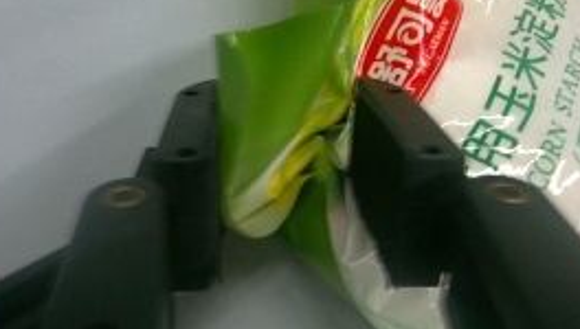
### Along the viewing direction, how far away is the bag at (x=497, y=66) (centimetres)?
13.2 centimetres

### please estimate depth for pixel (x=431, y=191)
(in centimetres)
8.0 centimetres

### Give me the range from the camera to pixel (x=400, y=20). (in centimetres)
11.5 centimetres

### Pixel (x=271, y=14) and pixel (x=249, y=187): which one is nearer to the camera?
pixel (x=249, y=187)

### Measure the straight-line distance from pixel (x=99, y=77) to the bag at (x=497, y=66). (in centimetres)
10.4 centimetres

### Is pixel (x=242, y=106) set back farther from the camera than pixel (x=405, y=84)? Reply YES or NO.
NO

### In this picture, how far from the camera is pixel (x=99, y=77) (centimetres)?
10.6 centimetres

